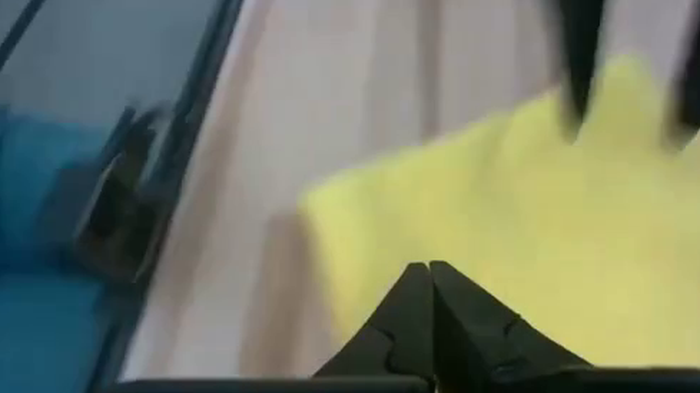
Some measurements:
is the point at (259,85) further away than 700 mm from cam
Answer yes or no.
No.

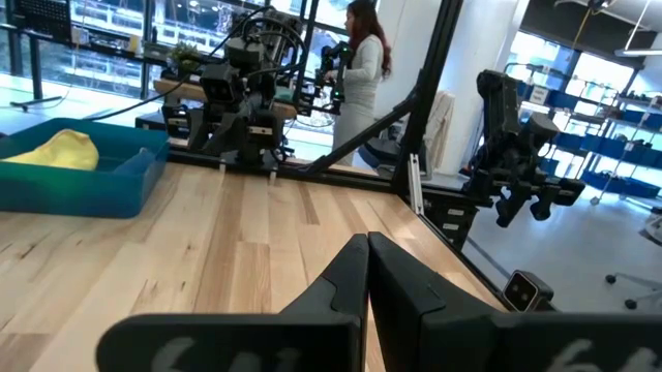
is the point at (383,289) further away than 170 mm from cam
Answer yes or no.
No.

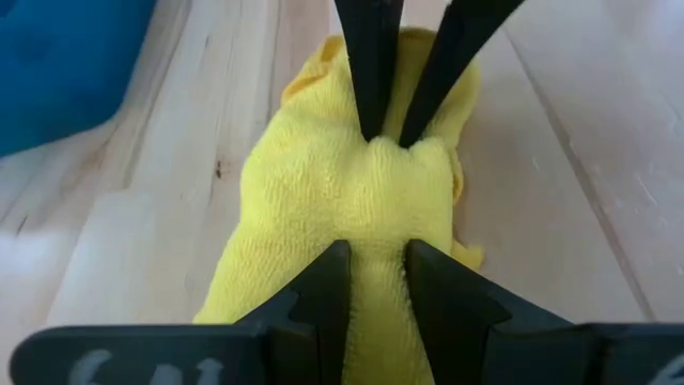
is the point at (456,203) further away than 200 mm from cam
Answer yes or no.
No.

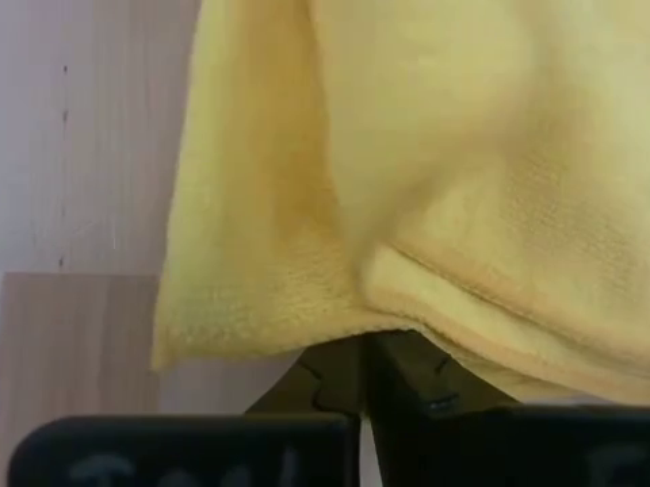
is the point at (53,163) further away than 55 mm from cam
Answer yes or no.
Yes.

